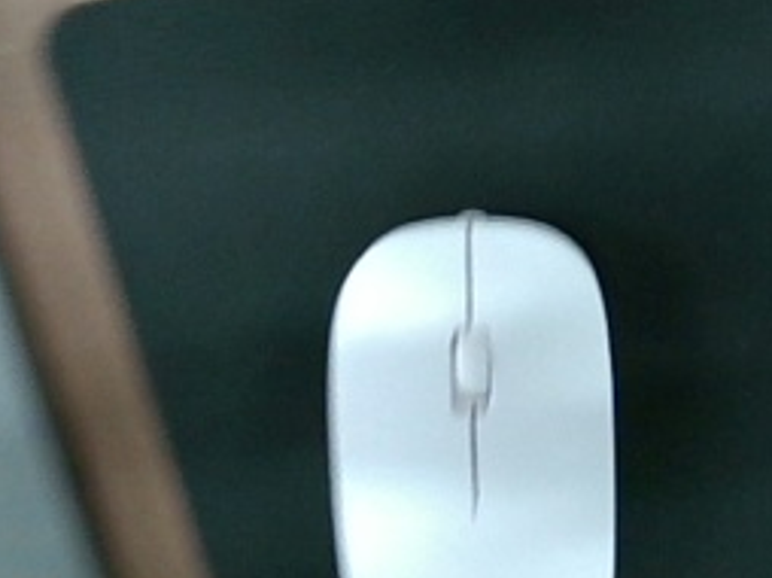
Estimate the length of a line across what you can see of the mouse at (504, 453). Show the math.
Physical size: about 6.0 cm
Edges: (329, 453), (612, 453)
Size in the image = 612 - 329 = 283 px
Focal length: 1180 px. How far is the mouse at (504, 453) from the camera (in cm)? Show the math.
Distance from the camera = focal length * physical size / size in the image = 1180 * 6.0 / 283 = 25.0 cm
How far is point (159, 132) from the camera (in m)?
0.242
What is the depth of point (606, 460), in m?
0.251
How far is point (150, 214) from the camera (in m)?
0.248
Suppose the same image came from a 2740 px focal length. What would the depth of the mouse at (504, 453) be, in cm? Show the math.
Distance from the camera = focal length * physical size / size in the image = 2740 * 6.0 / 283 = 58.1 cm
